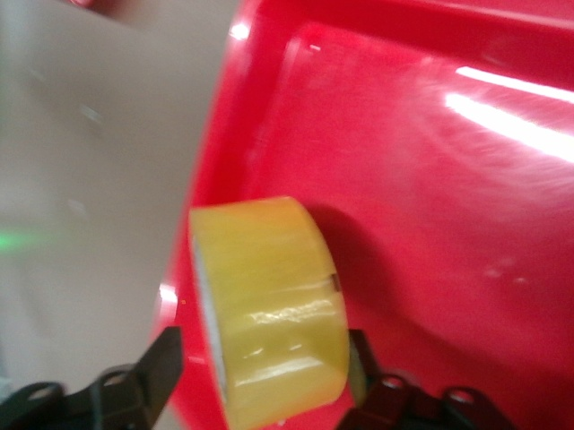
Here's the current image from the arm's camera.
To line the gripper up with the tape located at <269, 313>, it should move 0 cm to the right and 3 cm up.
